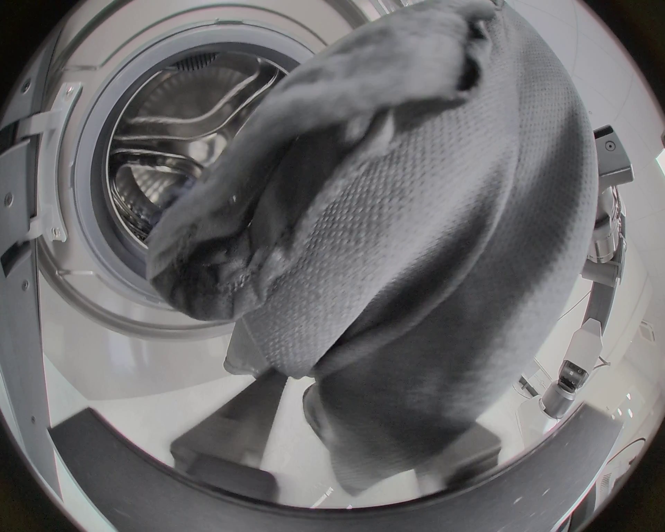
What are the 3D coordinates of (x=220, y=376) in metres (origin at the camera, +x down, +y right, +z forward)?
(0.281, -0.281, 0.361)

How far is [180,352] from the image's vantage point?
0.223 m

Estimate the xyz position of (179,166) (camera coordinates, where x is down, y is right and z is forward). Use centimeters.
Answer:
(-21.5, -33.4, 28.8)

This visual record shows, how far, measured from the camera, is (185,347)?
0.741 ft

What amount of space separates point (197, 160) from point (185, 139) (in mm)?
57

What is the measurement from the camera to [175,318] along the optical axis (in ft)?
0.621

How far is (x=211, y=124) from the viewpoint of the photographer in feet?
0.869

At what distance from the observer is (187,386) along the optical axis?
0.296 metres

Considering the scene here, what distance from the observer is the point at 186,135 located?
0.250 metres

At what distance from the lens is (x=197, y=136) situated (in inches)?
10.41

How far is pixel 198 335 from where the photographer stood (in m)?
0.233

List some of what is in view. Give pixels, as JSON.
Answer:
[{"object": "garment", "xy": [415, 229]}]
